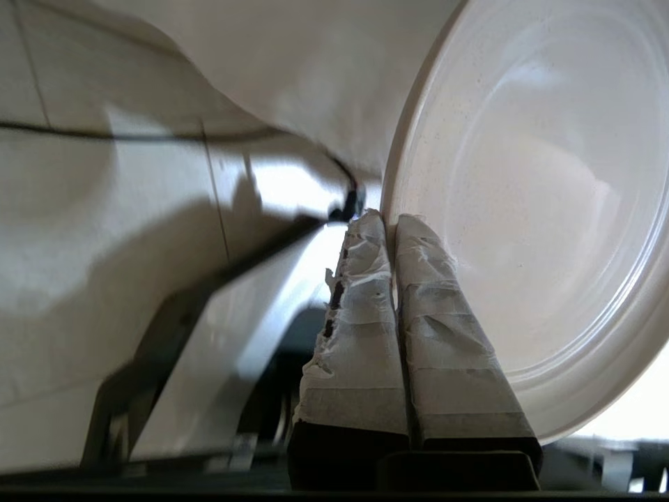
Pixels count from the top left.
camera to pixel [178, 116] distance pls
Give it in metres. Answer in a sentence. The camera is separated from pixel [178, 116] by 0.619 metres.
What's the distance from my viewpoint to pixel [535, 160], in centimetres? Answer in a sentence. Pixel [535, 160] appears at a camera distance of 18.3 centimetres.
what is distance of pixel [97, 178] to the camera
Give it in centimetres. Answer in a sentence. Relative to the camera, pixel [97, 178] sits at a depth of 59.1 centimetres.
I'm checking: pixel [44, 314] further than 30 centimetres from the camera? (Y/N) Y
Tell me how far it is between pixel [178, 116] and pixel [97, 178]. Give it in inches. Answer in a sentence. The direct distance between pixel [178, 116] and pixel [97, 178] works out to 5.2 inches.
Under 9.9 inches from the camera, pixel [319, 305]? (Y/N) N
